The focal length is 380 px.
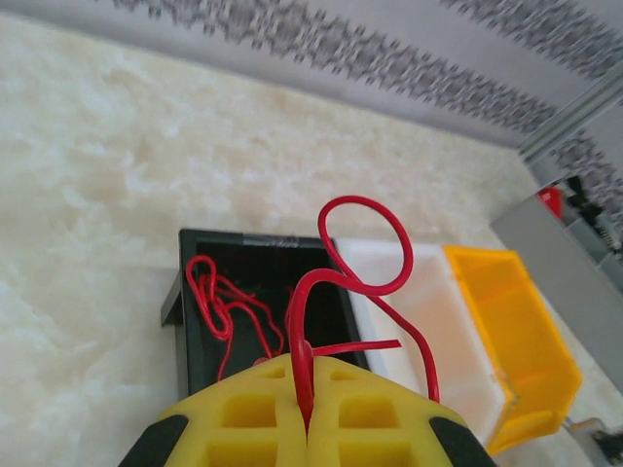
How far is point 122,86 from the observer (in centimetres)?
39.0

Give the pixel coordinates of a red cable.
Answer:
(355, 200)

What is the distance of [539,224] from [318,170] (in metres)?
0.32

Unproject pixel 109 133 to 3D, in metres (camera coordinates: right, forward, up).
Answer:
(-0.182, 0.354, 0.096)

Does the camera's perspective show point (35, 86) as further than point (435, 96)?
No

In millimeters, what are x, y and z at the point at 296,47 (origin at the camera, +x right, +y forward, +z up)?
(-11, 486, 242)

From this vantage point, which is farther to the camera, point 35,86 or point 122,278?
point 35,86

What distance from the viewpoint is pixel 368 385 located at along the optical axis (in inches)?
2.96

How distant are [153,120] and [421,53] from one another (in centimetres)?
38.0

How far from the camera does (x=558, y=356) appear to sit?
37.0 cm

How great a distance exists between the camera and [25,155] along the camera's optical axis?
1.004 feet

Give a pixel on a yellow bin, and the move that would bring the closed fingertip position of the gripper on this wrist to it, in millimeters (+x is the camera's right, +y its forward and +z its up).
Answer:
(526, 340), offset (230, 303, -74)

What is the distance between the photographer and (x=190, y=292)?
0.23 meters

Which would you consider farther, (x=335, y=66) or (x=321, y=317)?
(x=335, y=66)

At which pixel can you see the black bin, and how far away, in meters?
(243, 255), 0.275 meters

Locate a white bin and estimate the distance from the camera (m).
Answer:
(442, 340), 0.340 m

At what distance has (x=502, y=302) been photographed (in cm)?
41.9

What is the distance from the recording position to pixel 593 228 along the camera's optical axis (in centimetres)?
55.7

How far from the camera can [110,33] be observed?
0.42 m

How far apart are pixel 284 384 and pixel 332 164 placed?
0.42 meters

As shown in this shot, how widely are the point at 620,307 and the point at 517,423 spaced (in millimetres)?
266
